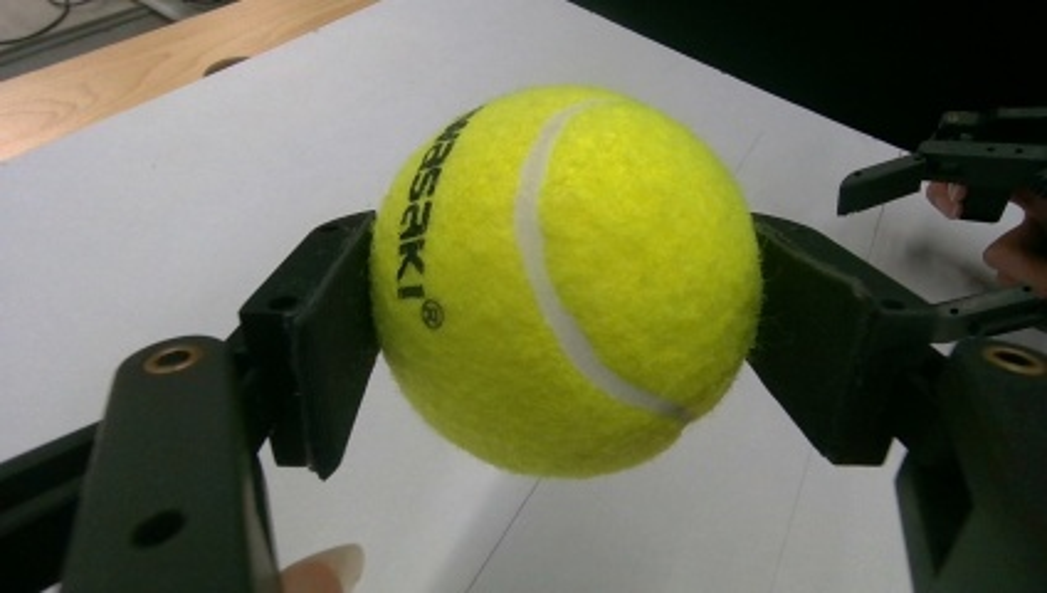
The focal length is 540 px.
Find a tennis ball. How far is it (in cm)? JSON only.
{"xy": [564, 258], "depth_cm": 7.4}
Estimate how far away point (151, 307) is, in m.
0.226
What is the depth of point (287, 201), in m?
0.277
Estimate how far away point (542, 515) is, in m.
0.198
